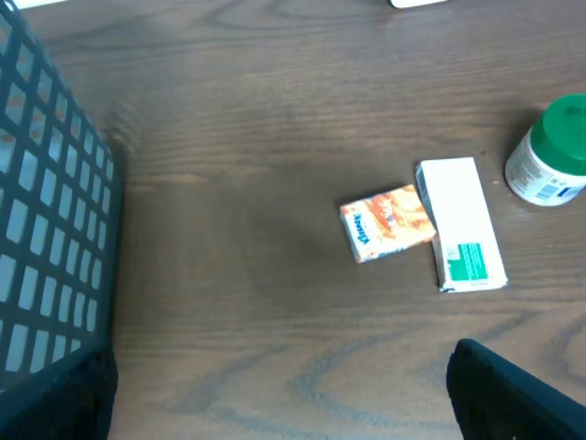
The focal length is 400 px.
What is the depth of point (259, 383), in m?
0.35
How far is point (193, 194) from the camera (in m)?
0.43
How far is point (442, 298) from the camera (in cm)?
35.5
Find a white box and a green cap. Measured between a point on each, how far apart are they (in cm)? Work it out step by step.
White box: pixel (469, 264), depth ≈ 34.1 cm
Green cap: pixel (584, 135), depth ≈ 31.1 cm
Gap in the image plane ≈ 13.1 cm
Depth gap = 34.1 − 31.1 = 3.0 cm
Distance = √(gap in the image plane² + depth gap²) = √(13.1² + 3.0²) = 13.4 cm
